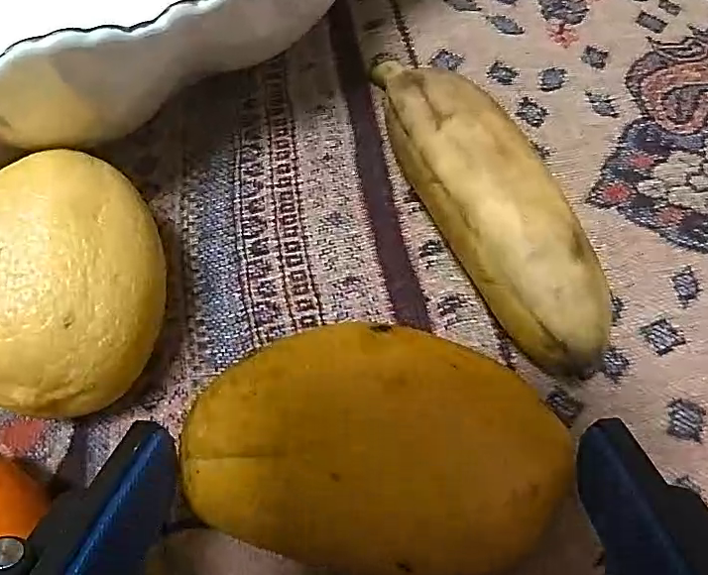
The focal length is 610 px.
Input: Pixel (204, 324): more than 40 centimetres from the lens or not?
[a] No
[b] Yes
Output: a
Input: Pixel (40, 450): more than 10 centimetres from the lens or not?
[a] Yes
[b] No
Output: a
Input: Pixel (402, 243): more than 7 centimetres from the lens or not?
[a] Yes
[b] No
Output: a
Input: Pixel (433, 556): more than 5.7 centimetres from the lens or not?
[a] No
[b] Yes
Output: b
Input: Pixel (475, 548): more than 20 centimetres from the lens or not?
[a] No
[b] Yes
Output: a
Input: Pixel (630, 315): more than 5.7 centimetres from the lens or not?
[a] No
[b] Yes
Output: b
